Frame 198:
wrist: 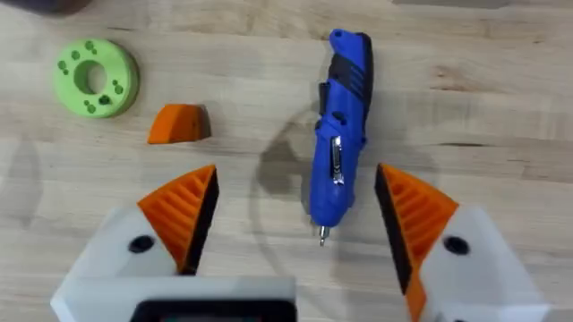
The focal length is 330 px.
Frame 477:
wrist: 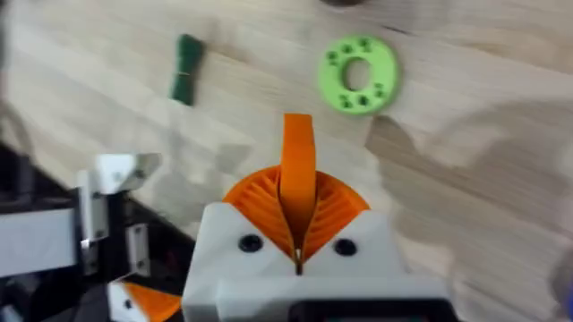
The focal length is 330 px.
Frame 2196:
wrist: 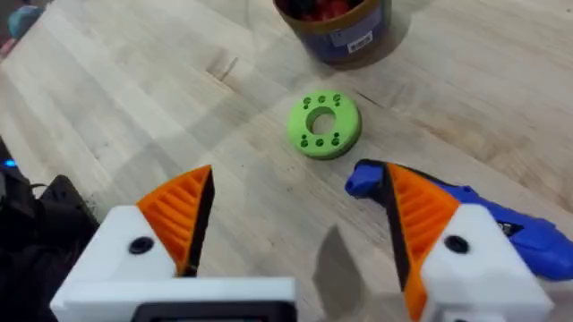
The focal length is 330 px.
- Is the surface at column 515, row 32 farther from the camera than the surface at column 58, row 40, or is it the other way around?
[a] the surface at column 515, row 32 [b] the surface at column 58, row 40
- b
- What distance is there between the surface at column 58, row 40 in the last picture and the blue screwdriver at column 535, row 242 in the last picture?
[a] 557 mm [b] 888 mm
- b
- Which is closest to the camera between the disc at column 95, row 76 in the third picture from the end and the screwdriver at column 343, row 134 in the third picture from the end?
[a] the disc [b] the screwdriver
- b
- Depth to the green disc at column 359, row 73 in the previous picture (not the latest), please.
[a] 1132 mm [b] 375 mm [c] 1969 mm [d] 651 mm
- b
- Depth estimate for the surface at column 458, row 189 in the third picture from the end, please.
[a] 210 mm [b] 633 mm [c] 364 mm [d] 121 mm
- c
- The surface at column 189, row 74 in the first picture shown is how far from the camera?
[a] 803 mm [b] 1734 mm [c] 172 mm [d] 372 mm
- d
